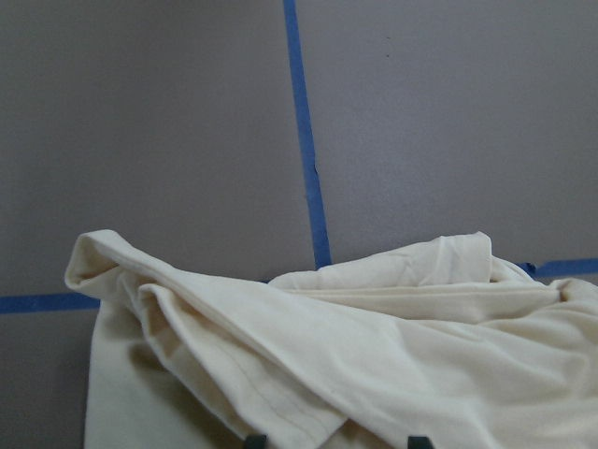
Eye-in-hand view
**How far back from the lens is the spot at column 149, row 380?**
0.215 m

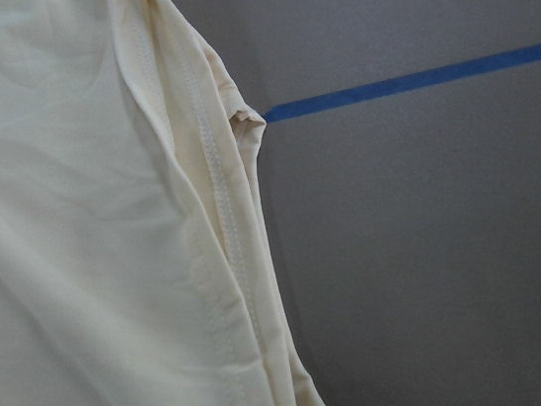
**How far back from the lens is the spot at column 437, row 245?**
0.218 m

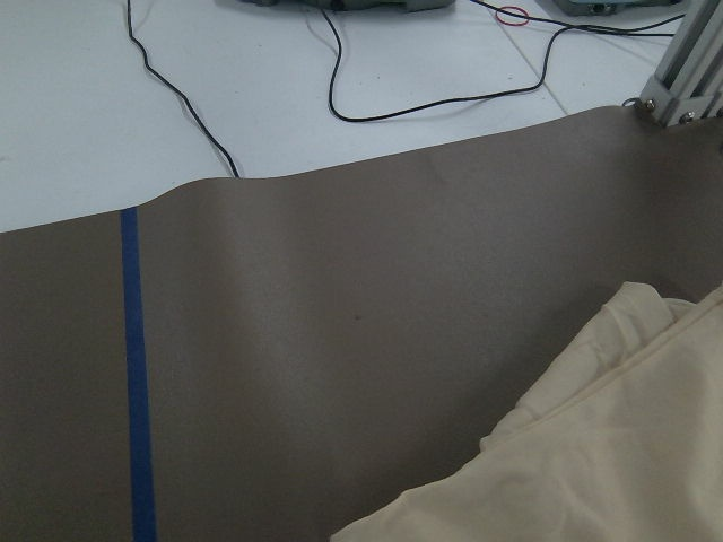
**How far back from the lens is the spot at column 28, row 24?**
0.633 m

